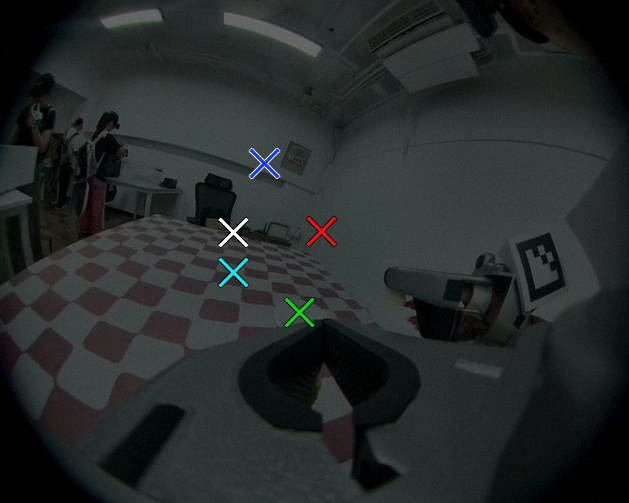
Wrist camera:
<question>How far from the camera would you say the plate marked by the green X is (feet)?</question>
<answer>Approximately 1.2 feet.</answer>
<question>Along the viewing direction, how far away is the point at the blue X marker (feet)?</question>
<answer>Approximately 7.7 feet.</answer>
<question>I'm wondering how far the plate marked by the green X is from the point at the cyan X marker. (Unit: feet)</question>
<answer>Approximately 0.8 feet.</answer>
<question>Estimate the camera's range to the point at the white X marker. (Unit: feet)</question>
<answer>Approximately 8.5 feet.</answer>
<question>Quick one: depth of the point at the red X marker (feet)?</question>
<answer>Approximately 8.1 feet.</answer>
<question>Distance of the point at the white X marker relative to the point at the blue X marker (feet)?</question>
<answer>Approximately 4.6 feet.</answer>
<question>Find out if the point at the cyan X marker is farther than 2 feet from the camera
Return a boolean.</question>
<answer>False</answer>
